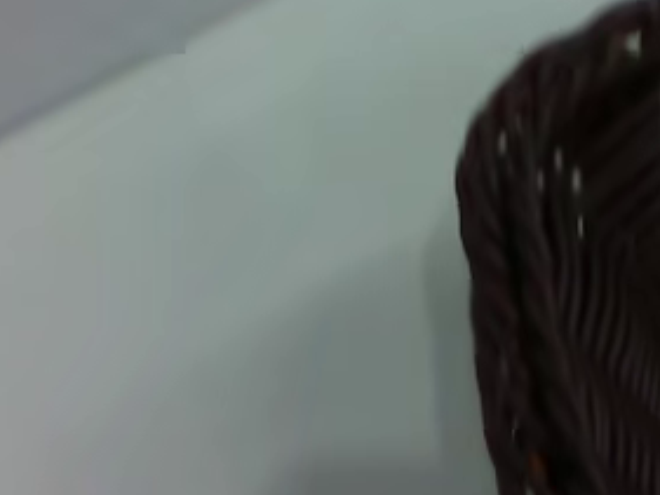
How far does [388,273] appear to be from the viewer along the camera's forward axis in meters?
0.426

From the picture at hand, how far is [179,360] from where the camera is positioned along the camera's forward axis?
42.2 cm

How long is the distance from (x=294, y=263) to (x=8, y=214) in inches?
3.78

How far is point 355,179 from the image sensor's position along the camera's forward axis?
0.443 m

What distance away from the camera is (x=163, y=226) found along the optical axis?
446mm

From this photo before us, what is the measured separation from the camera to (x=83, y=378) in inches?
16.71

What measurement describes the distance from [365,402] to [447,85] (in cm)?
10.9

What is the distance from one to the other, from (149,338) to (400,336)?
7.5 cm

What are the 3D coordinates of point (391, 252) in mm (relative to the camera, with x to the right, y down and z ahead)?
(18, 1, 429)

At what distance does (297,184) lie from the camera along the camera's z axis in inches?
17.54

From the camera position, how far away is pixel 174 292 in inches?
17.12

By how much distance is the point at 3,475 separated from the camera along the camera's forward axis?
16.31 inches

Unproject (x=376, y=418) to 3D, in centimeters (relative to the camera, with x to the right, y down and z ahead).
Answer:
(1.3, 4.8, 40.5)

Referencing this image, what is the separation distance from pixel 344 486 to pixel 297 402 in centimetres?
2.9

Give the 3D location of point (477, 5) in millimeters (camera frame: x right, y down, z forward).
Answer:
(48, -79, 463)

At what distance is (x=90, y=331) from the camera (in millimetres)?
432
